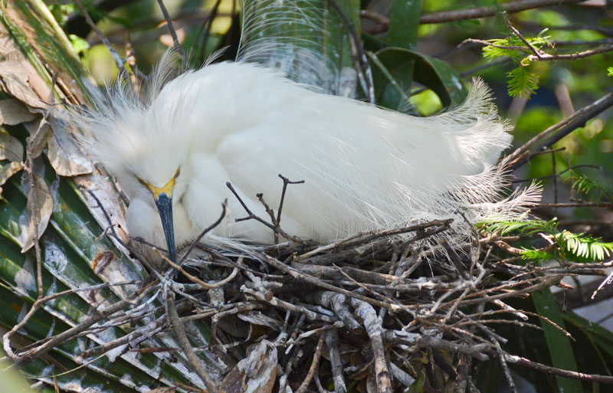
Operator: What width must the gripper clear to close on the dead leaf @ x=37, y=211?
Robot: 2.7 centimeters.
Operator: What distance separates the white egret @ x=293, y=145 from the camera?
Robot: 89.2 centimeters.
Operator: What distance separates the dead leaf @ x=37, y=211 from the camera?
Robot: 84.7 centimeters.
